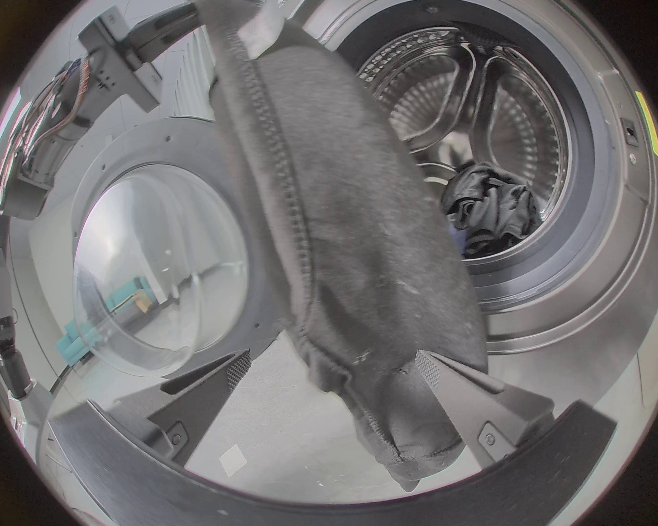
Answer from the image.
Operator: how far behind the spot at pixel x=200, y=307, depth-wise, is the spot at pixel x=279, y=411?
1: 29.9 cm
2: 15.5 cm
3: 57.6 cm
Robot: 2
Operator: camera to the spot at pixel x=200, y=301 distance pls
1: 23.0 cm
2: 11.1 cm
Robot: 1
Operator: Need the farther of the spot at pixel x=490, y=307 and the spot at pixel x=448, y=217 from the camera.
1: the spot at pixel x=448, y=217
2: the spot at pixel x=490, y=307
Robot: 1
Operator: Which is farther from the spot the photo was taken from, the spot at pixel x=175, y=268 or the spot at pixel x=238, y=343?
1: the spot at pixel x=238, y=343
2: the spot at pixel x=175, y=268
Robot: 1
